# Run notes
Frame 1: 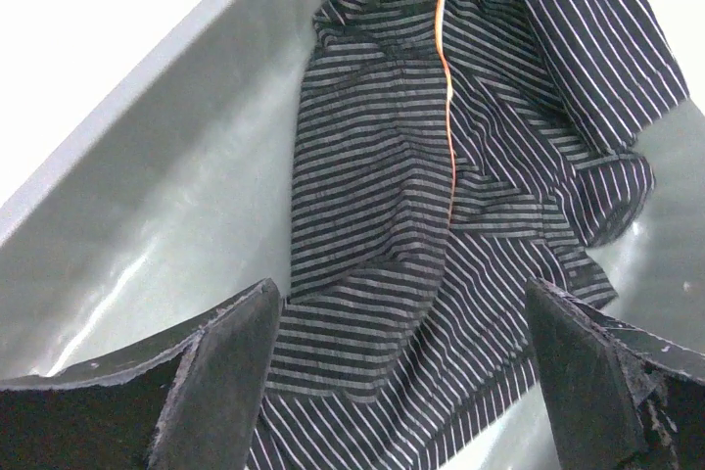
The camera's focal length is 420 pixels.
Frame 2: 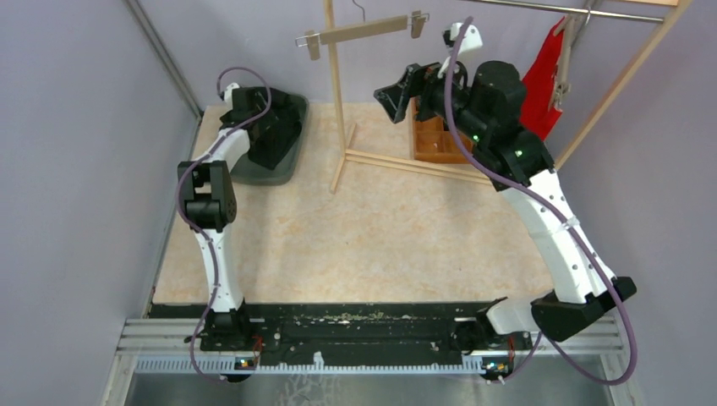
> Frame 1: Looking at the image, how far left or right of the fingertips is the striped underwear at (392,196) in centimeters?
0.5 cm left
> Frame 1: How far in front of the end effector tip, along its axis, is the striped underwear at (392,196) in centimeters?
~6.2 cm
